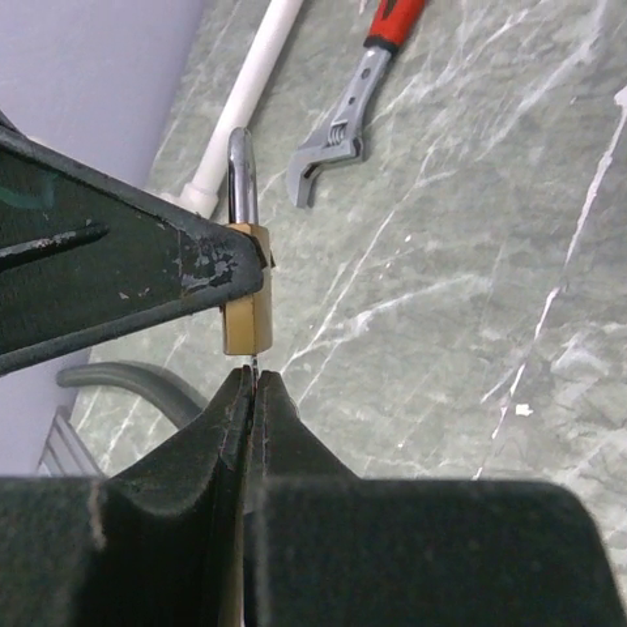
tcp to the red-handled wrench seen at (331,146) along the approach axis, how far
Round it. 27 cm.
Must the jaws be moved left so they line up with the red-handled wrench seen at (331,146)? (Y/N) N.
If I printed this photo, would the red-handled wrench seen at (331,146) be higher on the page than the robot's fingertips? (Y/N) Y.
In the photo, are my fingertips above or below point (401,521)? Above.
